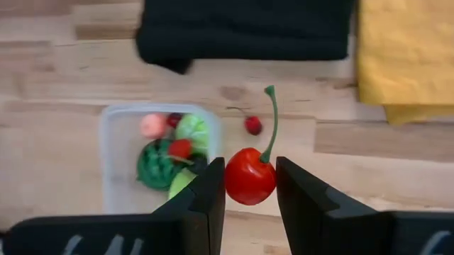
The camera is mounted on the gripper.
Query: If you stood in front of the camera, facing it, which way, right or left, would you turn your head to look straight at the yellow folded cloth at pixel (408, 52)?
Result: left
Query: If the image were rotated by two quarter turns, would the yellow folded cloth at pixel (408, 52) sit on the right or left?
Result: left
